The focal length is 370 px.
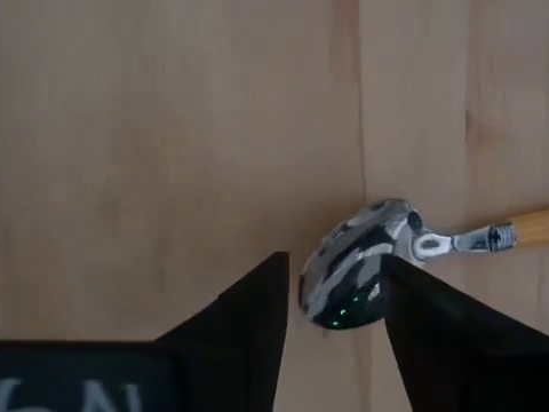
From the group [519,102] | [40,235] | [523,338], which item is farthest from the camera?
[519,102]

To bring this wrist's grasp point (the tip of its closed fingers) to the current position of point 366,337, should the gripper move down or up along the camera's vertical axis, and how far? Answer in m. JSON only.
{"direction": "down", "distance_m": 0.027}

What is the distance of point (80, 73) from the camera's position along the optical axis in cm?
9.4

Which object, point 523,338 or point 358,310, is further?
point 358,310

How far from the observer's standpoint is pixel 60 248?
0.321 feet

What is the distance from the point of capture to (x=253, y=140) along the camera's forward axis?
0.359 feet

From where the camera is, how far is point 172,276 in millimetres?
107

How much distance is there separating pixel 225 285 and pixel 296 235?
0.027m

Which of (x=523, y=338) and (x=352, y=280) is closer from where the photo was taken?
(x=523, y=338)

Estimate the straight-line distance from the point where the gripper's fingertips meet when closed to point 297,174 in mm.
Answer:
33

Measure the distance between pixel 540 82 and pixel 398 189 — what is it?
0.269ft

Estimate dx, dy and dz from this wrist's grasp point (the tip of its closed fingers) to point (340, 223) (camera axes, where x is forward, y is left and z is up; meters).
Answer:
(0.014, -0.002, 0.014)

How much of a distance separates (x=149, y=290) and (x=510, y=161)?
0.469 ft

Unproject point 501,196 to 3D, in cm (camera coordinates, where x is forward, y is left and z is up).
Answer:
(14.4, -9.3, 0.4)

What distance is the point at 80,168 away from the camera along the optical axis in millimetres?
97

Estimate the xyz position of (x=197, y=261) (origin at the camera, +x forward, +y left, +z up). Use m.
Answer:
(0.109, 0.022, -0.016)

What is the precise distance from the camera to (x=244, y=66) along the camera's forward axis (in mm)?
106

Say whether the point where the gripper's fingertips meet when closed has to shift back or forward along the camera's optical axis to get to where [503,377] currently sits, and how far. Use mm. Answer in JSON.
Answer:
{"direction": "back", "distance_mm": 58}

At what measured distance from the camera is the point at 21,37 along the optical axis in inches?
3.54

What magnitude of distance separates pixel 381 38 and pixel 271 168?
0.056 metres

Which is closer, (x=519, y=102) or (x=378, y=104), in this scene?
(x=378, y=104)

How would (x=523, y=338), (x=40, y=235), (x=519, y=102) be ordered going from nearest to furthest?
(x=523, y=338) → (x=40, y=235) → (x=519, y=102)

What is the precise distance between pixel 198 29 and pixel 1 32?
1.72 inches

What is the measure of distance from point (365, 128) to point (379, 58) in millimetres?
23

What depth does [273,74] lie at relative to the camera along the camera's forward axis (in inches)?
4.28

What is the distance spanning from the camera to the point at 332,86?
0.377ft

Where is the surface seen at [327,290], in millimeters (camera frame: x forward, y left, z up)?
(104, -15, -24)
